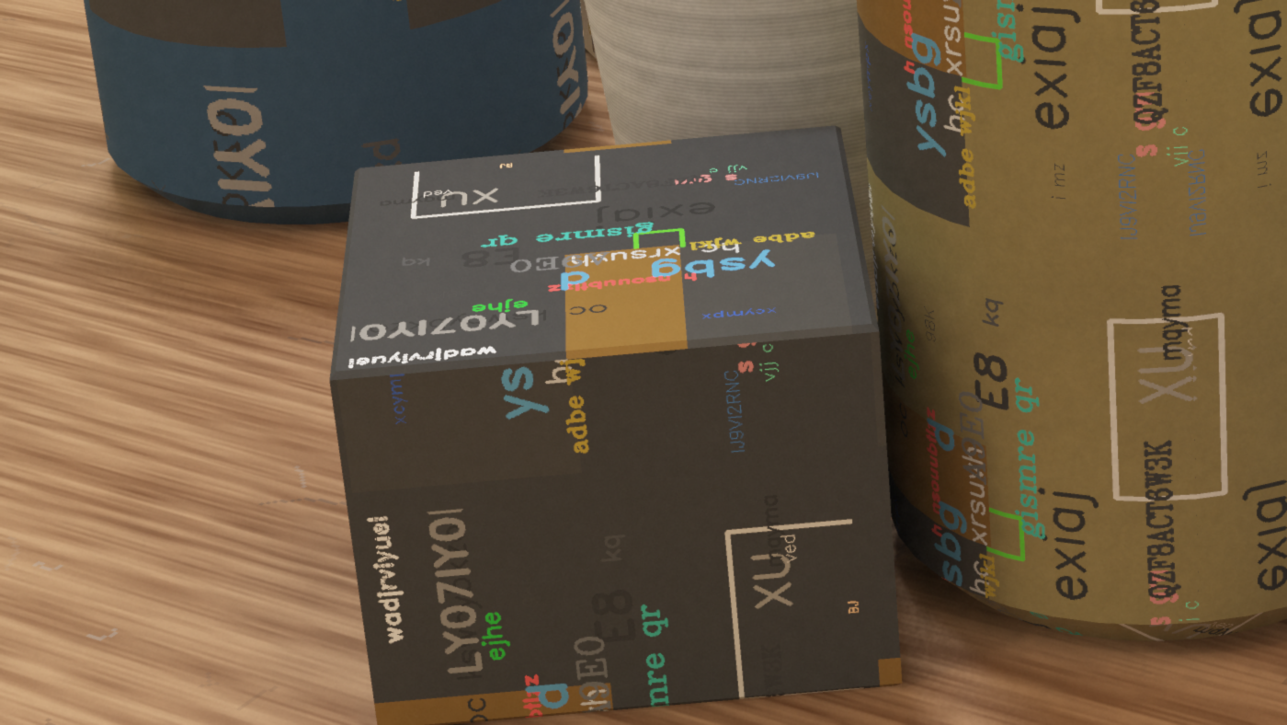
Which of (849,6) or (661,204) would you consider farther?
(849,6)

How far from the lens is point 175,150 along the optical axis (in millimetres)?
627

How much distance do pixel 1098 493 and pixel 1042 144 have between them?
4.8cm

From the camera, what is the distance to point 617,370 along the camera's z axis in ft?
1.497

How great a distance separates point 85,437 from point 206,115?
0.255 ft

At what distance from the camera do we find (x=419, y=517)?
1.525 ft

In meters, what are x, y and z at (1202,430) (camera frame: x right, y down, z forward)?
(0.070, 0.008, 0.462)

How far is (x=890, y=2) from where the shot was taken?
45.9 cm

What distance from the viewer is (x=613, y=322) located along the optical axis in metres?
0.462

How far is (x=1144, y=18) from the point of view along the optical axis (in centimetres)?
43.8

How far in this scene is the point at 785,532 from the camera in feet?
1.532

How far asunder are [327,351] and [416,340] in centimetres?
12.4

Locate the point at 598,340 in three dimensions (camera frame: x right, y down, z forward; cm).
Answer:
(-0.6, -0.3, 45.8)

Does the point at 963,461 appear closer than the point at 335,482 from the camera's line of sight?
Yes

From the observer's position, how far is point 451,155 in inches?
24.58

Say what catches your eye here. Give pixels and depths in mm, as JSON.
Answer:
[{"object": "box", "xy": [614, 430], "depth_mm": 460}]

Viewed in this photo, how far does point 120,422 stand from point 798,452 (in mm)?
146
